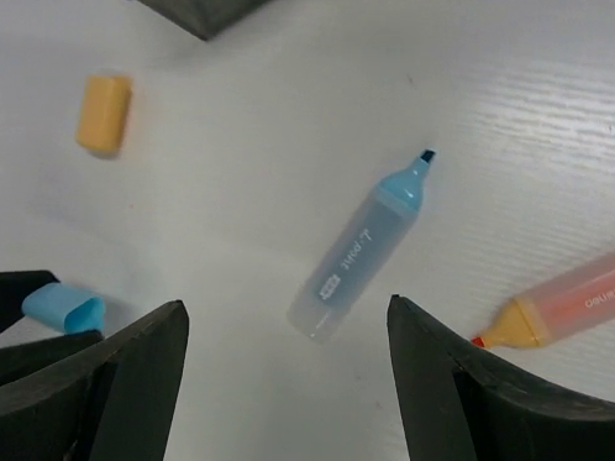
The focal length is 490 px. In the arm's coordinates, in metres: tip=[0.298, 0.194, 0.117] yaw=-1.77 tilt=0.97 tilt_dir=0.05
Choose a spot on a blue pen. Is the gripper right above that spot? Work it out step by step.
Blue pen: at (356, 249)
Where the gripper would land: (358, 295)
Offset right in the picture ≈ 0.002 m
Offset up in the picture ≈ 0.022 m
Picture right, in the arm's axes = (cos(yaw), sin(yaw)) = (cos(-1.77), sin(-1.77)) = (-0.198, -0.980)
Picture up, in the arm's axes = (-sin(yaw), cos(yaw)) = (0.980, -0.198)
Move = offset right × picture right + offset up × picture up = 0.002 × (-0.198, -0.980) + 0.022 × (0.980, -0.198) = (0.021, -0.006) m
New position = tip + move = (0.298, 0.194) + (0.021, -0.006) = (0.319, 0.188) m
Length of the move = √(0.021² + (-0.006)²) = 0.022 m
Lined up (within 0.02 m)? 0.022 ≥ 0.02, so no
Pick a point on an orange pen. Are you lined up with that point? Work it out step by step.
Orange pen: at (598, 287)
Where the gripper would land: (358, 295)
Offset right in the picture ≈ 0.099 m
Offset up in the picture ≈ 0.003 m
Picture right, in the arm's axes = (cos(yaw), sin(yaw)) = (cos(-1.77), sin(-1.77)) = (-0.198, -0.980)
Picture up, in the arm's axes = (-sin(yaw), cos(yaw)) = (0.980, -0.198)
Move = offset right × picture right + offset up × picture up = 0.099 × (-0.198, -0.980) + 0.003 × (0.980, -0.198) = (-0.017, -0.098) m
New position = tip + move = (0.298, 0.194) + (-0.017, -0.098) = (0.281, 0.096) m
Length of the move = √((-0.017)² + (-0.098)²) = 0.099 m
Lined up (within 0.02 m)? 0.099 ≥ 0.02, so no
